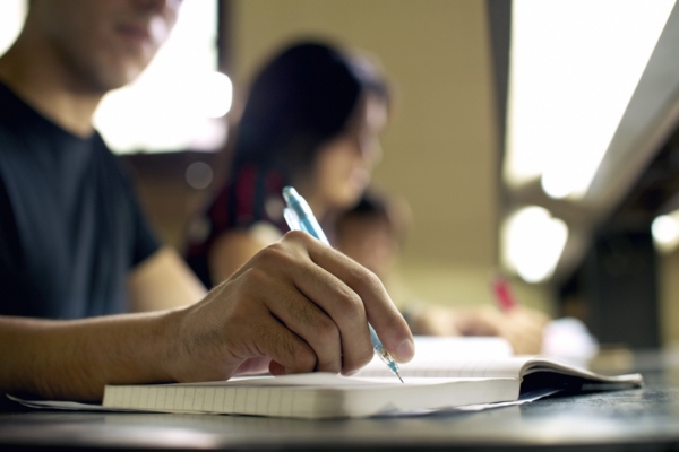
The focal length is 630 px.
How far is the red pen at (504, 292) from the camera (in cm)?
130.1
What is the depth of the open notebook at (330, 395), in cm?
36.9
